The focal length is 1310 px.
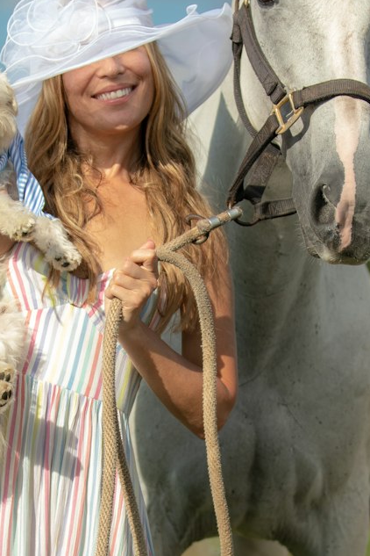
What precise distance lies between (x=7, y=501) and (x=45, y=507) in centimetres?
8

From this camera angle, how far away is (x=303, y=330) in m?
3.56

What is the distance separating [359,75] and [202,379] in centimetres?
73

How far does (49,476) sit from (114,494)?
0.15 meters

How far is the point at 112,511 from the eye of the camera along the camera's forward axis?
104 inches

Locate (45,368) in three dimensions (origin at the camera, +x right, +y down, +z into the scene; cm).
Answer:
(-29, 19, 271)

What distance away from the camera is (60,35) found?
2921mm

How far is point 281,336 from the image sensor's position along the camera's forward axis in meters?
3.51

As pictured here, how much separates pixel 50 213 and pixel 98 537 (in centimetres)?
70

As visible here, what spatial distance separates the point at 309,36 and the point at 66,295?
2.63 feet

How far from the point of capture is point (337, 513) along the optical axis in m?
3.60

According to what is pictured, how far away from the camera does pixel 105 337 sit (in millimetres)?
2578

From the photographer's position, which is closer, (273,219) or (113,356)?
(113,356)

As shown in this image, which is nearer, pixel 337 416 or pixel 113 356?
pixel 113 356

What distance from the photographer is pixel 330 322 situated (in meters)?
3.67

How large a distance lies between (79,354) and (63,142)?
1.59 feet

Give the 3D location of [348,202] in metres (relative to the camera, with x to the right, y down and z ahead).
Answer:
(0.32, -0.15, 2.65)

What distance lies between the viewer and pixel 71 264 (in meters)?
2.68

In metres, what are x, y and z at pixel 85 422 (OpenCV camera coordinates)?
(-0.21, 0.30, 2.71)

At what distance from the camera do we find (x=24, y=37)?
9.85ft

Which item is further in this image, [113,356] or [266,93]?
[266,93]
